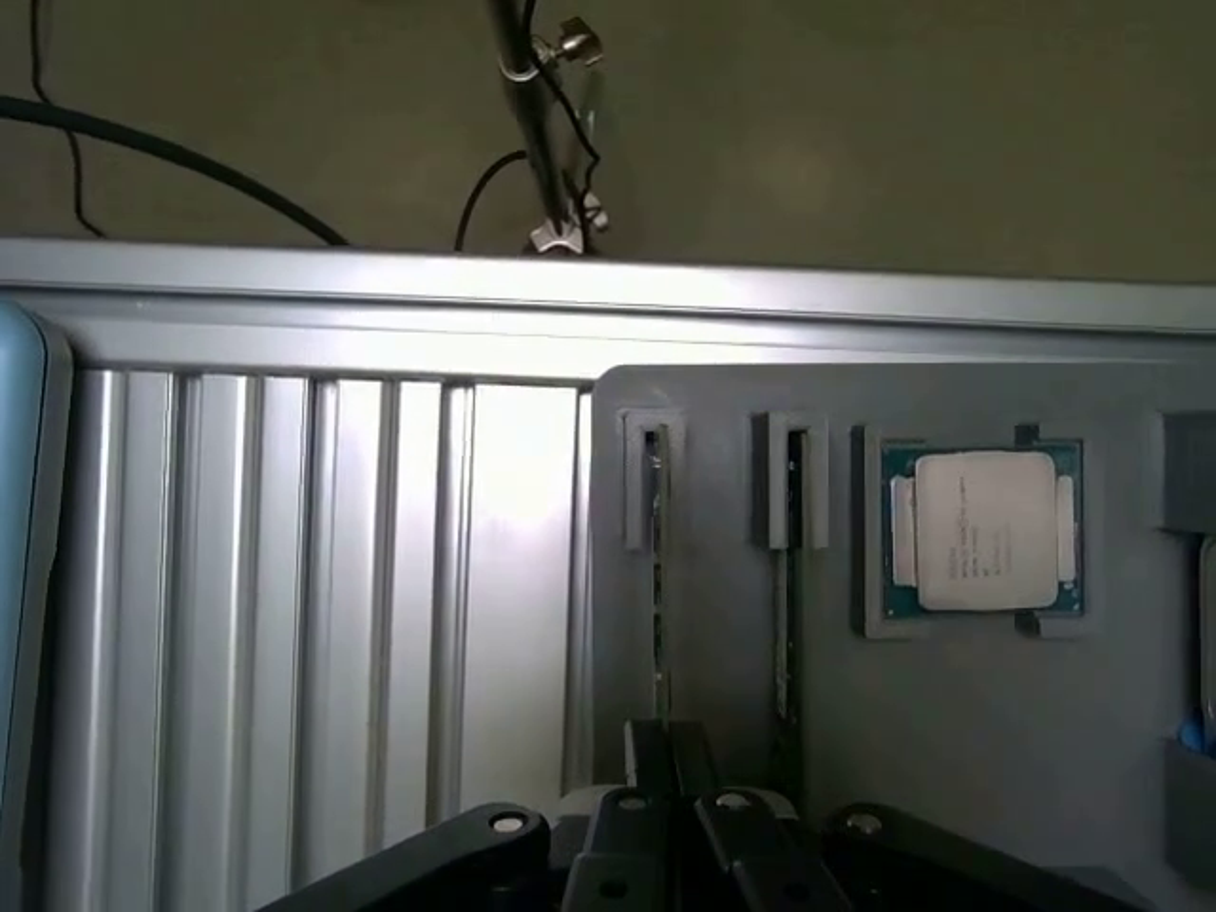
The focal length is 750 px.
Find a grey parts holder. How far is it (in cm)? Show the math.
Location: (1007, 736)
Edge pixels: (595, 636), (1190, 636)
Size in pixels = 1190 - 595 = 595 px
Real size ≈ 17.0 cm
Depth = focal length × real size / size in pixels = 750 × 17.0 / 595 = 21.4 cm
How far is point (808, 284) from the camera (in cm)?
22.0
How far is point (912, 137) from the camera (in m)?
1.09
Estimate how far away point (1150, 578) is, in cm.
21.1
